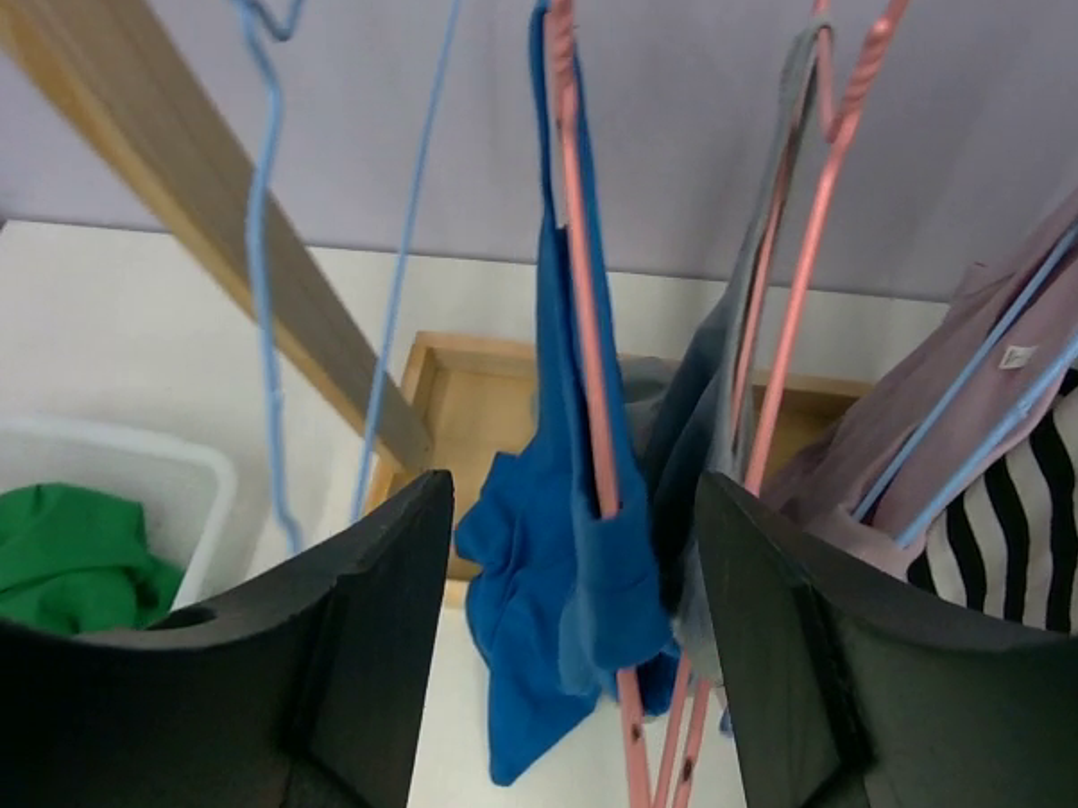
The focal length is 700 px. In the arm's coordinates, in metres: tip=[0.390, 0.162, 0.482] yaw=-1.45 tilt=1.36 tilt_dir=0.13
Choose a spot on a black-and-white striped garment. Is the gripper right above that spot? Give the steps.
Black-and-white striped garment: pixel (1057, 495)
Spot straight below the gripper: (579, 558)
Offset right in the image ~ 0.272 m
Offset up in the image ~ 0.085 m
Image right, in the arm's axes = (cos(yaw), sin(yaw)) = (cos(-1.45), sin(-1.45)) = (0.121, -0.993)
Image up, in the arm's axes = (-sin(yaw), cos(yaw)) = (0.993, 0.121)
Move = offset right * image right + offset up * image up = 0.272 * (0.121, -0.993) + 0.085 * (0.993, 0.121) = (0.117, -0.260) m
Target = tip + move = (0.390, 0.162) + (0.117, -0.260) = (0.507, -0.098) m
Distance to move = sqrt(0.117**2 + (-0.260)**2) = 0.285 m
Lined up (within 0.02 m)? 0.285 >= 0.02, so no
